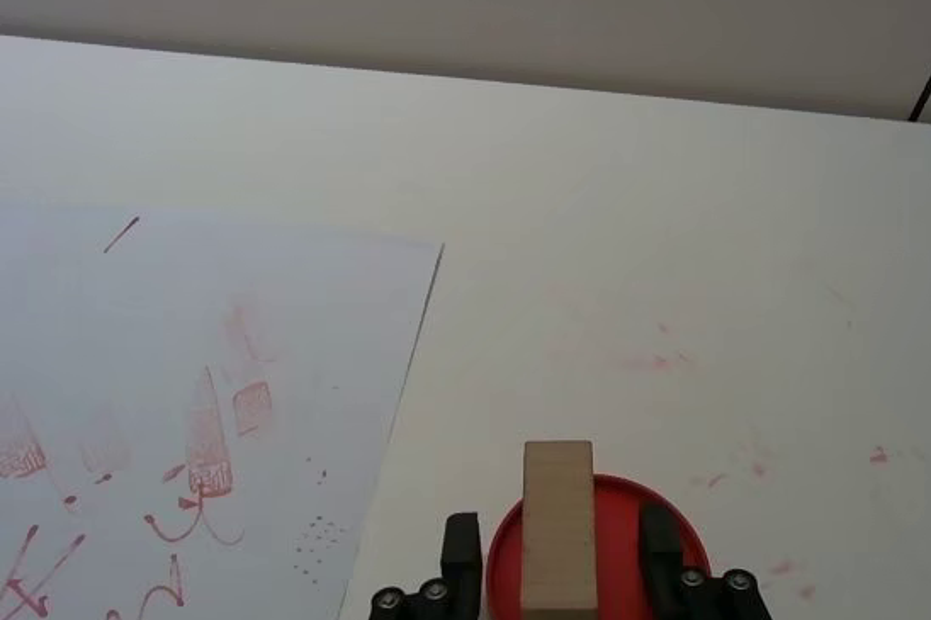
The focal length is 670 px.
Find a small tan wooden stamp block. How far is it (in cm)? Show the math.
Position in the image: (559, 541)
Edge pixels: (522, 544), (595, 544)
Size in the image = 595 − 522 = 73 px
True size ≈ 1.7 cm
Distance from the camera = focal length × true size / size in the image = 670 × 1.7 / 73 = 15.6 cm
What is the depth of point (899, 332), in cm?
26.4
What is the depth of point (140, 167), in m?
0.291
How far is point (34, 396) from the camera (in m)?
0.233
